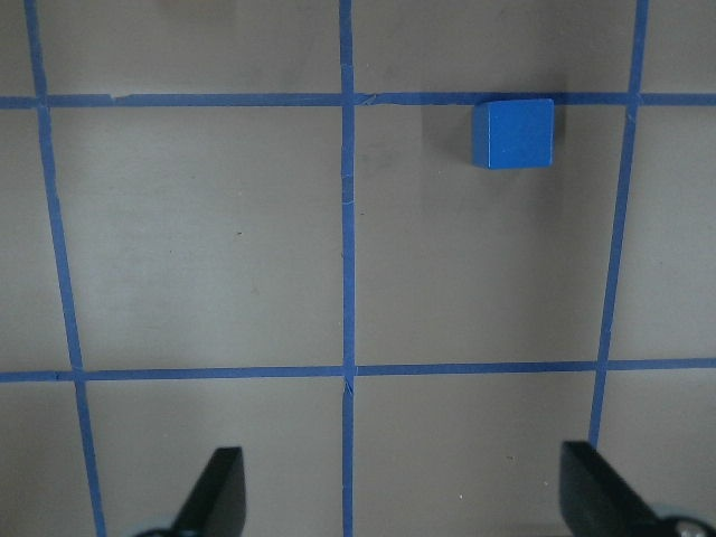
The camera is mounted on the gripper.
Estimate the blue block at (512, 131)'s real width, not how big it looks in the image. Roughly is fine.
Somewhere near 6 centimeters.
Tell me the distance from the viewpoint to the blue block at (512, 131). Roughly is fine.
Around 39 centimeters.
